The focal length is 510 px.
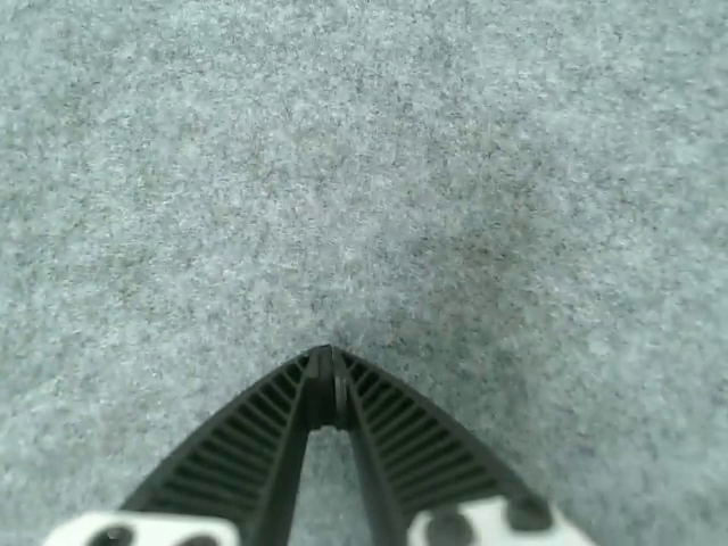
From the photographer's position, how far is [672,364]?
0.517 feet

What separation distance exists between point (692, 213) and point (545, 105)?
2.43 inches

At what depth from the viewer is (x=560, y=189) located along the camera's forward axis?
0.175m

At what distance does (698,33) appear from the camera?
0.655 feet

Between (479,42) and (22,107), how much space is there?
162 mm

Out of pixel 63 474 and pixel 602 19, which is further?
pixel 602 19

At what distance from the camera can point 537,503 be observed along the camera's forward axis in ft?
0.247

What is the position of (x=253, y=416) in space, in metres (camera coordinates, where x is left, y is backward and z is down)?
(0.021, -0.101, 0.028)

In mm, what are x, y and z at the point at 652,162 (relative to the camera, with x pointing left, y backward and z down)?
(-101, -180, -39)

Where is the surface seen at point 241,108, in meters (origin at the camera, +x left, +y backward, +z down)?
(0.041, -0.178, -0.057)

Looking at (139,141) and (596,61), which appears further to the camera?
(596,61)

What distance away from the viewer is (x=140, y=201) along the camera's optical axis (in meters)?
0.165

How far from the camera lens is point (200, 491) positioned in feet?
0.267

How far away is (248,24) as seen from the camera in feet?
0.624

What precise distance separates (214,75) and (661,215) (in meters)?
0.161

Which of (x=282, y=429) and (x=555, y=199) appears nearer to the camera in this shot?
(x=282, y=429)

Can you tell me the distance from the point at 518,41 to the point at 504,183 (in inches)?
2.39

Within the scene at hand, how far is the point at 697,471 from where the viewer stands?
0.148 m

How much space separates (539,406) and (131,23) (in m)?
0.191

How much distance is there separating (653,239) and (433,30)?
0.108m

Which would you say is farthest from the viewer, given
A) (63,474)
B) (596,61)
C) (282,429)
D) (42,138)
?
(596,61)

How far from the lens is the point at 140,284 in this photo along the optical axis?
0.157 meters

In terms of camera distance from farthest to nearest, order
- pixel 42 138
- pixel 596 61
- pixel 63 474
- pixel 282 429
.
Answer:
pixel 596 61, pixel 42 138, pixel 63 474, pixel 282 429
